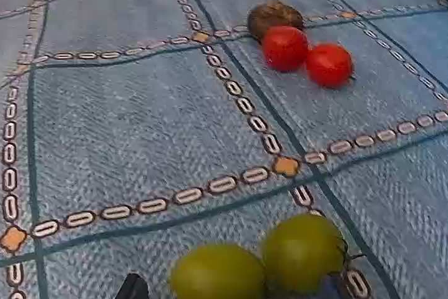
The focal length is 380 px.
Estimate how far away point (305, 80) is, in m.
0.221
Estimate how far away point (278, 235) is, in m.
0.131
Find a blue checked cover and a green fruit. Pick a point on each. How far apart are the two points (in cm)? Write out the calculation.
Blue checked cover: at (65, 118), depth ≈ 19.0 cm
Green fruit: at (218, 281), depth ≈ 11.7 cm
Offset in the image plane ≈ 10.7 cm
Depth offset = 19.0 - 11.7 = 7.3 cm
Total distance = √(offset in the image plane² + depth offset²) = √(10.7² + 7.3²) = 13.0 cm
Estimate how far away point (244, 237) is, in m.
0.153
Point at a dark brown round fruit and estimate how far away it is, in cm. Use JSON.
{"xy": [273, 14], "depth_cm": 23.6}
